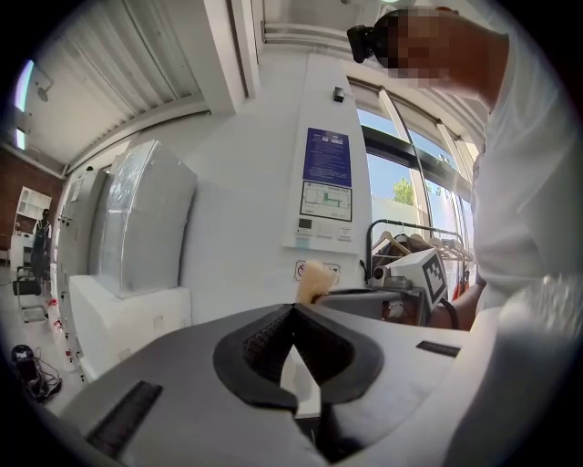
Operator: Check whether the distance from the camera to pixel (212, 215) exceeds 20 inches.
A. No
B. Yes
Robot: B. Yes
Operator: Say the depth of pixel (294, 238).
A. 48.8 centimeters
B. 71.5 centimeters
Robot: B. 71.5 centimeters
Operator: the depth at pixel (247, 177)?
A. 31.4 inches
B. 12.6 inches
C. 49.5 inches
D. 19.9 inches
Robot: A. 31.4 inches
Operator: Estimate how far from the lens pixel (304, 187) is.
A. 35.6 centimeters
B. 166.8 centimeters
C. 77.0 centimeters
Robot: C. 77.0 centimeters
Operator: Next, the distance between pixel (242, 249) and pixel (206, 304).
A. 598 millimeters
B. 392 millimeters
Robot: B. 392 millimeters
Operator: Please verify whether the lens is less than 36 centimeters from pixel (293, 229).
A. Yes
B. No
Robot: B. No
